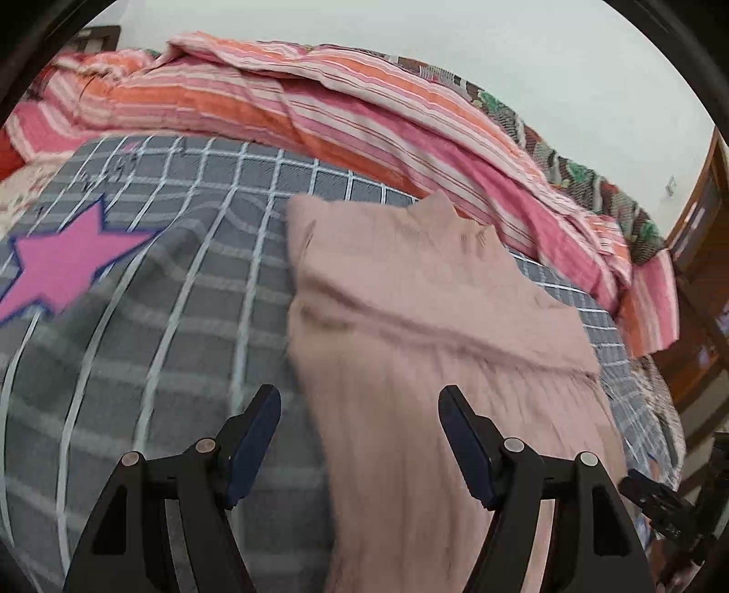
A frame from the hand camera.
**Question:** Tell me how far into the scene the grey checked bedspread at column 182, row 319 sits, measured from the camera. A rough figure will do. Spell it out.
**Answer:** One hundred thirty-four millimetres

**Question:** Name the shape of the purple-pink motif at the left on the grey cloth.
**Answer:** A star

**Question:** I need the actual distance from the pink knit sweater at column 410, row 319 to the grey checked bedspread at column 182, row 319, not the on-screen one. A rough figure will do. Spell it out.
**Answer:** One hundred forty-one millimetres

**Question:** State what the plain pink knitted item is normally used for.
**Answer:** Wearing to keep warm

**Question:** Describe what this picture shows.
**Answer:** A folded, dusty pink knit garment lies on a grey checked cloth in front of a heap of striped and patterned fabric, with dark gripper fingers in the foreground.

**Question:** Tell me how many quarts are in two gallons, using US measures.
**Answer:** Two US gallons equal eight quarts.

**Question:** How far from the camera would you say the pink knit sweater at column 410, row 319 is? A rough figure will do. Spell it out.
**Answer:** One hundred eighty-three millimetres

